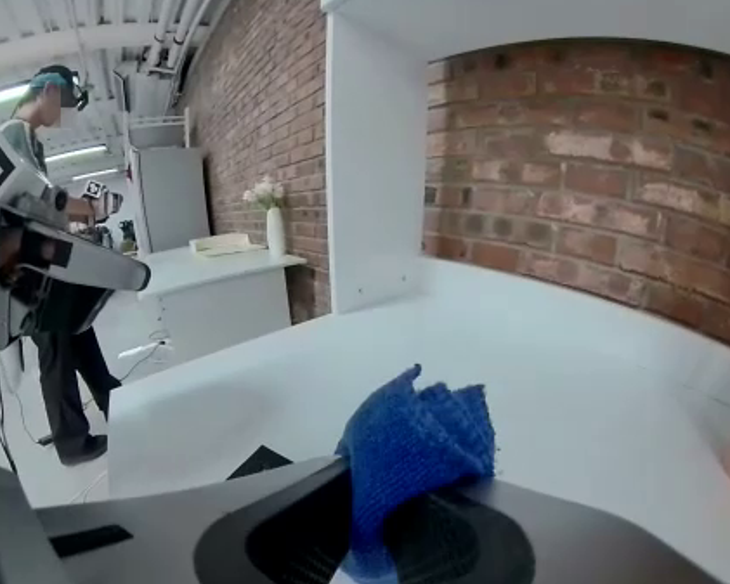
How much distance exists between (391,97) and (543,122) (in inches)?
11.14

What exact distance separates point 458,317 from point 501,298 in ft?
0.315

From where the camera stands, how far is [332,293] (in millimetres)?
460

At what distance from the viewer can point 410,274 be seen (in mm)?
584

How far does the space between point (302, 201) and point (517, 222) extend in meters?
0.810

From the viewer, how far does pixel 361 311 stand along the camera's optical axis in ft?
1.601

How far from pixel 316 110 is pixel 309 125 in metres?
0.064

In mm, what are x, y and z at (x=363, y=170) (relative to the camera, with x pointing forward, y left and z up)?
(430, 4, 204)

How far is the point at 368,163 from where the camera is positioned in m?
0.434

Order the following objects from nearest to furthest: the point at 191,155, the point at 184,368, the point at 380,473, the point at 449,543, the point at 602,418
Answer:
the point at 449,543, the point at 380,473, the point at 602,418, the point at 184,368, the point at 191,155

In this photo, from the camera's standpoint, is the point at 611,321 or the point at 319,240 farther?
the point at 319,240

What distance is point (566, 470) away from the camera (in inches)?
6.15

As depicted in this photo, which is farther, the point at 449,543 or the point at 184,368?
the point at 184,368

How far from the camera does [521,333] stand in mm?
399

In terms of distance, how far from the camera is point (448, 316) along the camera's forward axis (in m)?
0.464

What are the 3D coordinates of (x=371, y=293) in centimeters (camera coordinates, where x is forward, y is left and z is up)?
(51.6, -1.4, -0.3)

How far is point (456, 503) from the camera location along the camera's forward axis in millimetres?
54

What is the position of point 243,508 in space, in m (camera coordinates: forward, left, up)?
(0.052, 0.033, -0.056)

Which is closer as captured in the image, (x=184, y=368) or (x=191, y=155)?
(x=184, y=368)

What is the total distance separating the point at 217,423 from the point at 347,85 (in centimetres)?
48.7

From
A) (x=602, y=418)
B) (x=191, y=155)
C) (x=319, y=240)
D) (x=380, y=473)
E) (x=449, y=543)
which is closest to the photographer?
(x=449, y=543)

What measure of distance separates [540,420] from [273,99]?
1437 mm

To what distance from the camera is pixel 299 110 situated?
926 mm
